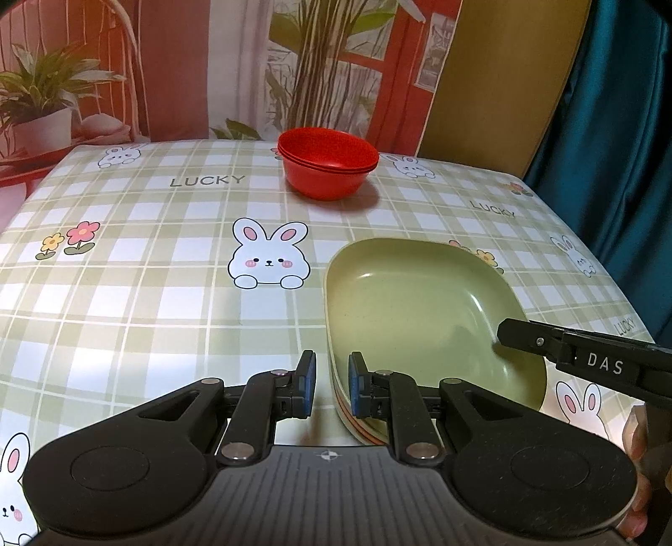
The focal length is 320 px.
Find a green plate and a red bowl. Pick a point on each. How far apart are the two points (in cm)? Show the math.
Green plate: pixel (423, 308), depth ≈ 22.4 cm
Red bowl: pixel (316, 185), depth ≈ 31.4 cm
Gap across the image ≈ 14.2 cm
Depth gap = 31.4 - 22.4 = 9.0 cm
Straight-line distance = √(gap across the image² + depth gap²) = √(14.2² + 9.0²) = 16.8 cm
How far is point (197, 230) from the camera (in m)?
0.275
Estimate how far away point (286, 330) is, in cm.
21.9
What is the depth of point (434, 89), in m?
0.454
